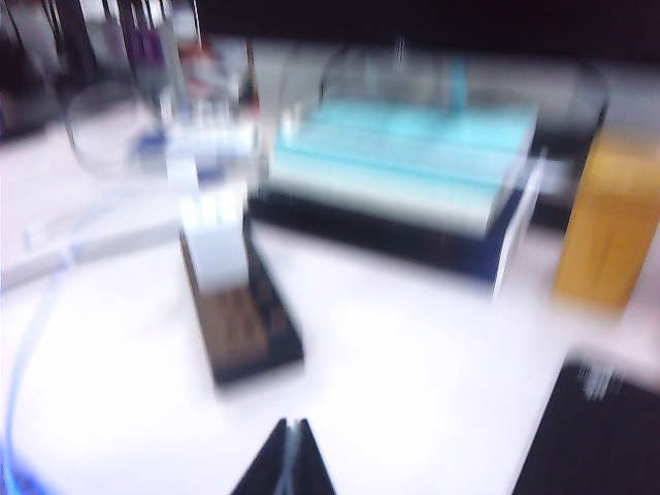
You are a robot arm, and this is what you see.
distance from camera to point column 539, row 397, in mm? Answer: 331 mm or so.
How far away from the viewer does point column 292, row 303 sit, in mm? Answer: It's 428 mm away.
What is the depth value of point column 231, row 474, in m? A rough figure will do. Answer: Estimated at 0.29 m.
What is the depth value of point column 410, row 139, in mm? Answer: The depth is 495 mm.
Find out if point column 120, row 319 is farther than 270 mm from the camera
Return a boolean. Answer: True
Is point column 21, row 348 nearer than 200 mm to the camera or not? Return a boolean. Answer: False
